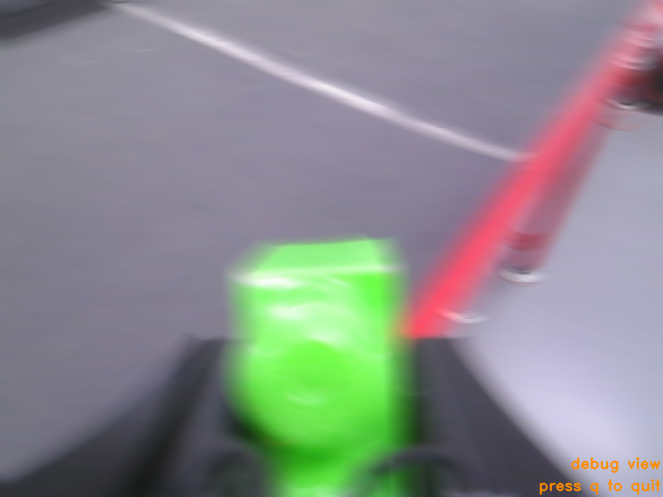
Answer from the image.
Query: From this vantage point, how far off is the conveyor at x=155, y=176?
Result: 652 mm
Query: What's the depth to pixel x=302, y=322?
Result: 89 mm
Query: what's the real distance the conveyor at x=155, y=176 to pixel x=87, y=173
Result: 83 mm
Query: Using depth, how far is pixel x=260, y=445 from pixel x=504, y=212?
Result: 541 mm
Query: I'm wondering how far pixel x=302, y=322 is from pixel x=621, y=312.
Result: 2054 mm
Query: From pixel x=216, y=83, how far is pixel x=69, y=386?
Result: 549 mm
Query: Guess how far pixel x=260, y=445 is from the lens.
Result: 94 mm
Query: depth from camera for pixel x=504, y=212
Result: 584 mm
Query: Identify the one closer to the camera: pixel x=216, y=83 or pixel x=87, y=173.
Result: pixel x=87, y=173
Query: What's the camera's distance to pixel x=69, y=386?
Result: 418 mm
